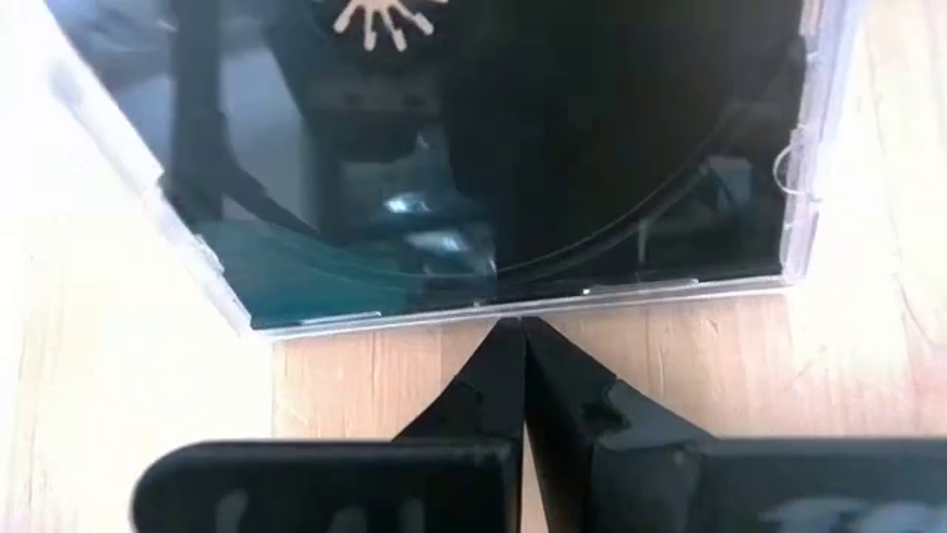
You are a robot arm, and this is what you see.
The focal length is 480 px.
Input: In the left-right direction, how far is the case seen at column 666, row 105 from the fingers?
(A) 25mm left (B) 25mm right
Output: (B)
